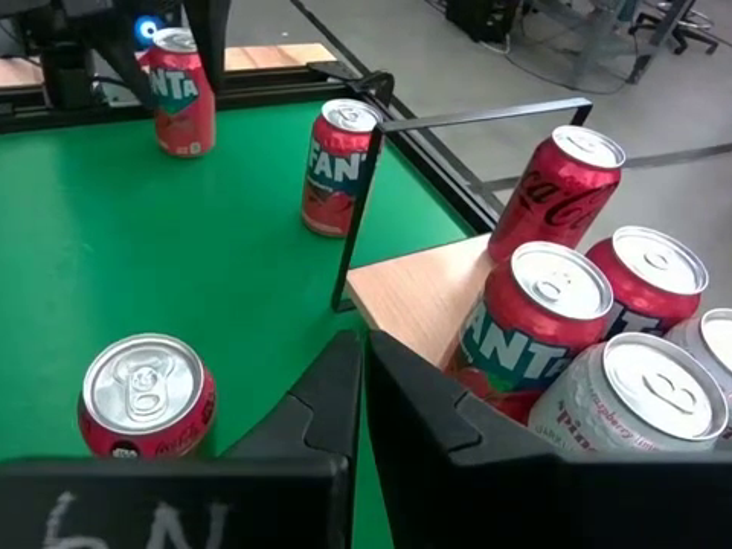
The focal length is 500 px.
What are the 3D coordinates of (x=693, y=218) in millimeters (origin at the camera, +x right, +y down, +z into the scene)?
(1430, -245, 2293)

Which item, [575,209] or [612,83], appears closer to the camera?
[575,209]

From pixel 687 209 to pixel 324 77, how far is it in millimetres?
2210

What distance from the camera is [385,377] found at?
0.086 m

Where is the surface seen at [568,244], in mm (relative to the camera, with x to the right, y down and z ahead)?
(159, -24, 409)

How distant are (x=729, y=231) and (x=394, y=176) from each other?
2279 millimetres

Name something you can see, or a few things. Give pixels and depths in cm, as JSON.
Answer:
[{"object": "Coca-Cola can", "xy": [555, 192], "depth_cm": 37.9}, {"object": "Fanta can", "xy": [532, 330], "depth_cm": 25.6}]

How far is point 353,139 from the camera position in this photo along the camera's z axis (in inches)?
16.50

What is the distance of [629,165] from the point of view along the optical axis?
2.534 metres

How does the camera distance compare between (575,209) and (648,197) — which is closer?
(575,209)

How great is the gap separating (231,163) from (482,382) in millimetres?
387

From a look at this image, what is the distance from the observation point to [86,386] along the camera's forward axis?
0.707 ft

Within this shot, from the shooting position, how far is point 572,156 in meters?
0.365

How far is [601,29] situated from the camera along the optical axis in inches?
114.19

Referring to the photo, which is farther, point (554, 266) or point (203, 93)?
point (203, 93)

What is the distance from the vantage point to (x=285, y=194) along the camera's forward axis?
1.756 ft

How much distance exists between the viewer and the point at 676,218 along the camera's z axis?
226.6 cm

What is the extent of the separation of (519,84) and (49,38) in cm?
292.6
